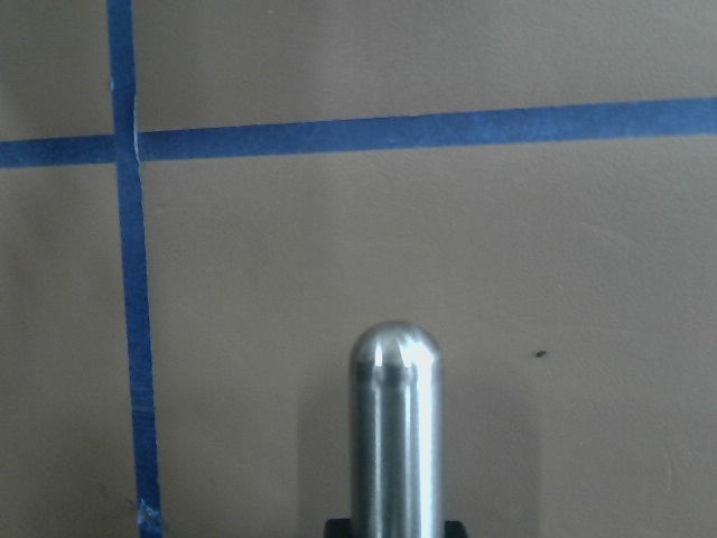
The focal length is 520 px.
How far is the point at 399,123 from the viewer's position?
15.8 centimetres

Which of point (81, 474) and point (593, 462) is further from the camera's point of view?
point (81, 474)

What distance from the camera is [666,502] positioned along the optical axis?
151mm

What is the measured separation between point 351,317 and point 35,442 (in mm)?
137

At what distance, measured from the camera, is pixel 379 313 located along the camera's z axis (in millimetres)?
166

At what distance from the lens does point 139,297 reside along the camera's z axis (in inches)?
7.26

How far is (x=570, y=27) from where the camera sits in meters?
0.145

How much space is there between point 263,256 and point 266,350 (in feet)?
0.104

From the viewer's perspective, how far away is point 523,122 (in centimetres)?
15.1

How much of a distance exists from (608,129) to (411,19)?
0.065 metres

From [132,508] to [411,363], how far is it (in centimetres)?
12.1

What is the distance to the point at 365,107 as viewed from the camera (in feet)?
0.526

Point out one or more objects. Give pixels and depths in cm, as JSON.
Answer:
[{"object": "metal rod", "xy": [398, 437], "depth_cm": 15.8}]

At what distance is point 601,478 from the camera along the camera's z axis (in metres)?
0.155

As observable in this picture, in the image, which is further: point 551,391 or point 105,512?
point 105,512

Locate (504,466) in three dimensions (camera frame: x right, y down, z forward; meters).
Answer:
(0.045, 0.060, 0.161)

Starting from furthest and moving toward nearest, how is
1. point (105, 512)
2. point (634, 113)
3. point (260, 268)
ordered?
point (105, 512), point (260, 268), point (634, 113)

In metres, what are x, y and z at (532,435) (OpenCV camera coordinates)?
(0.053, 0.050, 0.158)
